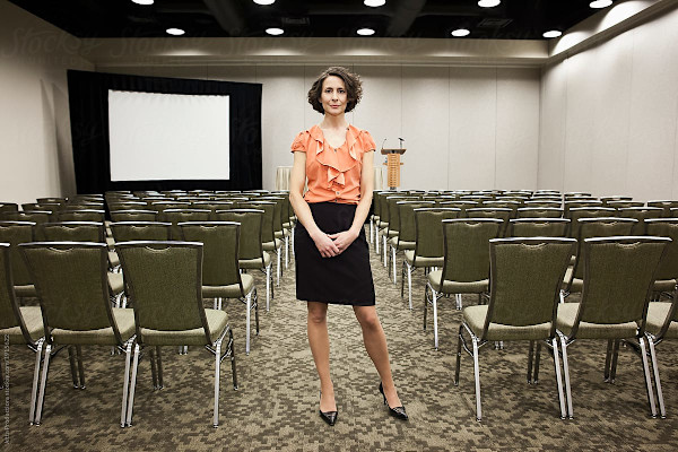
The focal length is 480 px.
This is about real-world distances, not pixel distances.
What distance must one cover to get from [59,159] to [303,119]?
584 cm

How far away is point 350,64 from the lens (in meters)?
12.4

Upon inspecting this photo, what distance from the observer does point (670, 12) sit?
25.5 feet

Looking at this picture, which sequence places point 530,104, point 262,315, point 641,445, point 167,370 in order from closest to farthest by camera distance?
point 641,445 → point 167,370 → point 262,315 → point 530,104

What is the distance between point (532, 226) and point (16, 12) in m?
9.84

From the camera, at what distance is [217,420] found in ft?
7.54

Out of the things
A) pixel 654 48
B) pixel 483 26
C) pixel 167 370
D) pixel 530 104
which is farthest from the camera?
pixel 530 104

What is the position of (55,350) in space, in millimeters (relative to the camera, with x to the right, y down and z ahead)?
(-1423, 628, 2414)

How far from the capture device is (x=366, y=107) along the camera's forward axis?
12.7m

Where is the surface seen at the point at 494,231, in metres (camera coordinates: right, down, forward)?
(0.99, 0.03, 3.07)

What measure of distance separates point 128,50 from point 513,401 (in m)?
12.1

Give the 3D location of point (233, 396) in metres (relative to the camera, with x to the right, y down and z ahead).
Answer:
(-0.58, 0.93, 2.62)

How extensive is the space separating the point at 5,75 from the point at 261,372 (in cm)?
852

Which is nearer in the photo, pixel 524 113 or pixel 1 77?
pixel 1 77

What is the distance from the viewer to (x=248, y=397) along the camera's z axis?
2.60 meters

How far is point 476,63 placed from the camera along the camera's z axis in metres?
12.5

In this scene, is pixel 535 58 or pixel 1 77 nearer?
pixel 1 77

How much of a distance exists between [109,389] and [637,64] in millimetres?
9600

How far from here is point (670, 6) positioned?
773cm

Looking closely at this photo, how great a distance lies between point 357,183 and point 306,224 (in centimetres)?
32

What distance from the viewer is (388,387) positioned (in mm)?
2393

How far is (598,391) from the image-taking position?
2648mm

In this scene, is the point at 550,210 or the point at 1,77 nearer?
the point at 550,210
